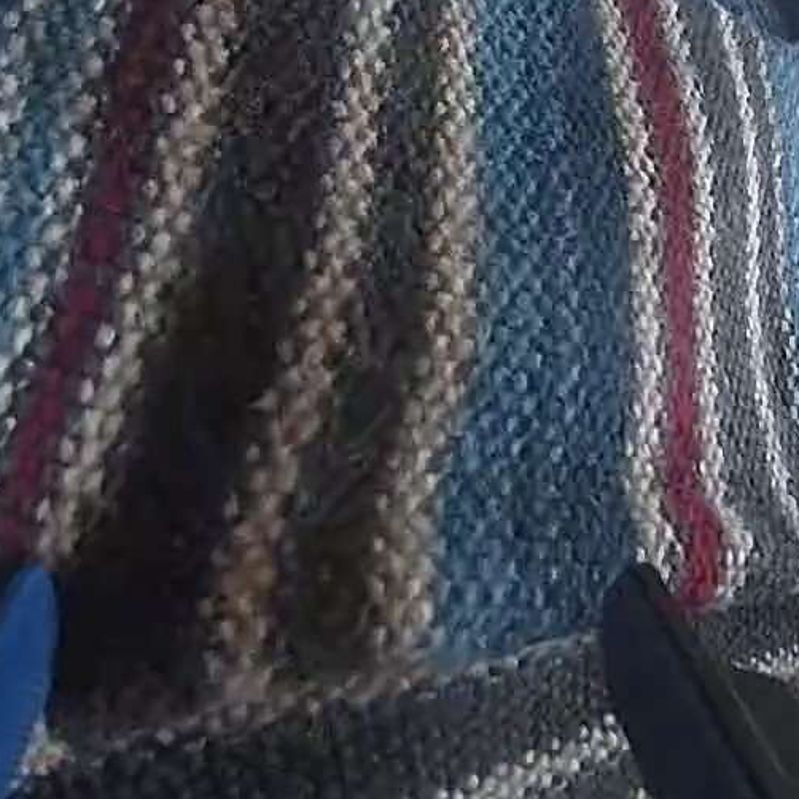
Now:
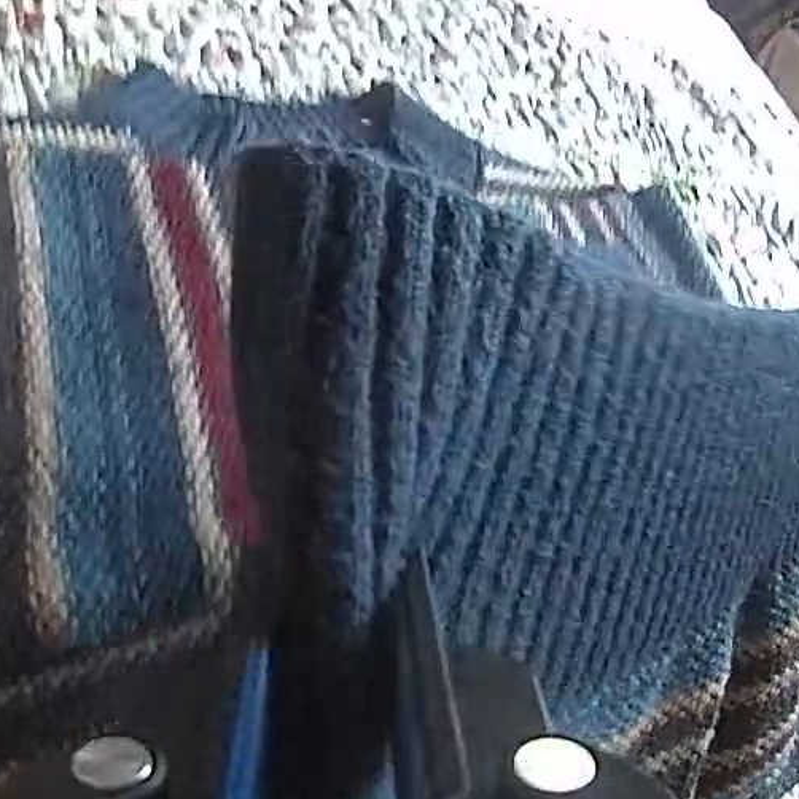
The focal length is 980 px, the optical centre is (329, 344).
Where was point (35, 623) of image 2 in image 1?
[374, 625]
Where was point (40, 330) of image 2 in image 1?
[464, 118]
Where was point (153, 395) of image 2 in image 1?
[610, 273]
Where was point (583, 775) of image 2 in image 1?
on the gripper
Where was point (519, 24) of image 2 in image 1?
out of view
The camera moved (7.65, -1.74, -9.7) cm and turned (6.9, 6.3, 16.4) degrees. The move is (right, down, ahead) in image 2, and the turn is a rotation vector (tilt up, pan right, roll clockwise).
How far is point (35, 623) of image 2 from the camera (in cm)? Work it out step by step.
Same point in image 1: (374, 625)
Lens distortion: too large to triangulate
Estimated depth ≈ 22.2 cm
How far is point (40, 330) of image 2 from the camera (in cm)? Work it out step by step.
Same point in image 1: (464, 118)
Lens distortion: too large to triangulate
Estimated depth ≈ 26.4 cm
